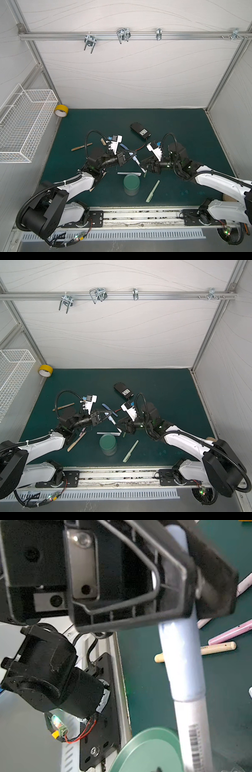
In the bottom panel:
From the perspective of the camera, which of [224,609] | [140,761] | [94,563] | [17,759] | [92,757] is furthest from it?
[17,759]

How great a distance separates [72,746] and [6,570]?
14.86 inches

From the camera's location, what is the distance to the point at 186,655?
91mm

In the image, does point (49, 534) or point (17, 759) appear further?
point (17, 759)

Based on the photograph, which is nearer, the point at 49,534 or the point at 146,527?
the point at 146,527

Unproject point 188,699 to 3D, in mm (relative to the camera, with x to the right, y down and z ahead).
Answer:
(23, 18, 93)

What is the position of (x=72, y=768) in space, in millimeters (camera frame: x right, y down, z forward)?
(-72, 171, 435)

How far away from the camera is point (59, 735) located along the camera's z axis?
47.1cm

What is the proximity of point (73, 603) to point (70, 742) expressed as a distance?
376 millimetres

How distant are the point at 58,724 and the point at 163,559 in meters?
0.444

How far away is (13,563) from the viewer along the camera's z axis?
0.431ft

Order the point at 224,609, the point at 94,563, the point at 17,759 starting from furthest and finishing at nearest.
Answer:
the point at 17,759 > the point at 94,563 > the point at 224,609

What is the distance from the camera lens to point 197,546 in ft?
0.292

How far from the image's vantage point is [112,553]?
12.1 centimetres

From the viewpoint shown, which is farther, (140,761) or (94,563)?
(140,761)

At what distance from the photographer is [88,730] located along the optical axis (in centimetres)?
43.3

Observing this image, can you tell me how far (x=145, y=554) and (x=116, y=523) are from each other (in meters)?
0.021

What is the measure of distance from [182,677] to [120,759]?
0.452ft

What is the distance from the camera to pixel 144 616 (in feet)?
0.310

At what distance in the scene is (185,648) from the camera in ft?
0.296

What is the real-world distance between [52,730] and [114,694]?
12.5 centimetres

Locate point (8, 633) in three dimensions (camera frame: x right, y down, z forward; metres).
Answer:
(-0.138, -0.015, 0.383)

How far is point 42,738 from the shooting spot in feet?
1.814
